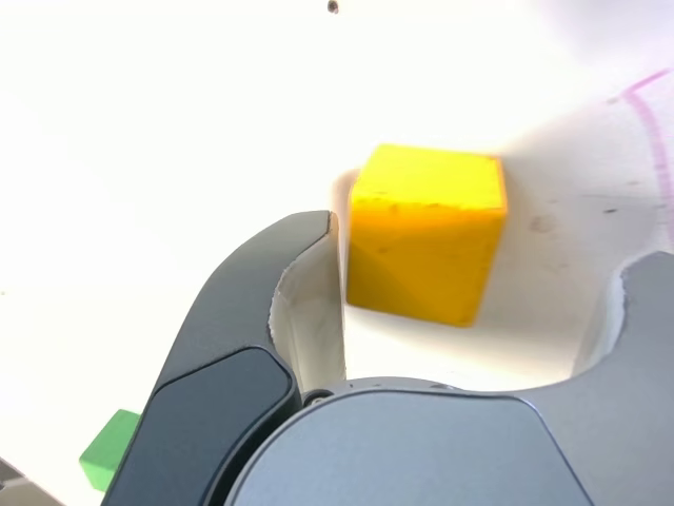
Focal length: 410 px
viewer distance to the yellow cube @ (429, 208) = 11 centimeters
breadth of the yellow cube @ (429, 208) = 4 centimeters
camera depth of the green cube @ (99, 461) = 27 centimeters
